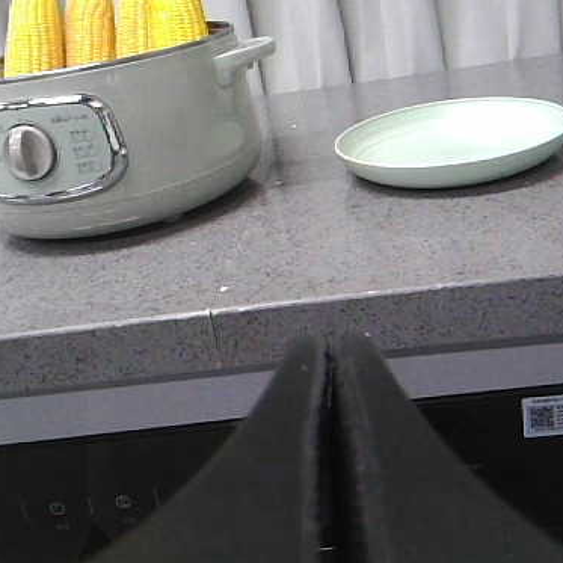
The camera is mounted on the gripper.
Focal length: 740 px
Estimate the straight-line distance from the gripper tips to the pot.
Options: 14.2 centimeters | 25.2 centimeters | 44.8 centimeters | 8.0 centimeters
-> 44.8 centimeters
